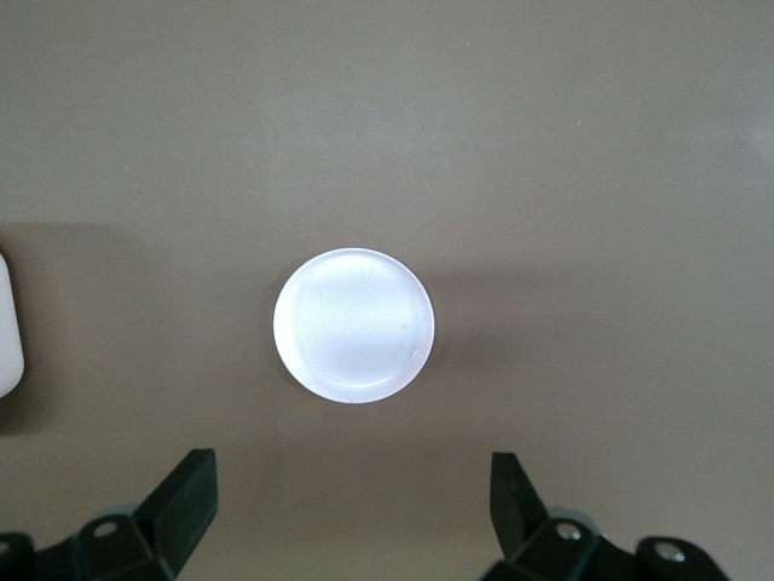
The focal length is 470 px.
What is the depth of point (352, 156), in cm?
51.9
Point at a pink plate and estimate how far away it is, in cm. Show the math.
Position in the image: (352, 326)
Opposite edges: (273, 326), (434, 326)
Size in pixels = 434 − 273 = 161 px
Actual size ≈ 18.5 cm
Depth = focal length × actual size / size in pixels = 470 × 18.5 / 161 = 54.0 cm
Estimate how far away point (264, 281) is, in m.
0.545
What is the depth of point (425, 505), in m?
0.600
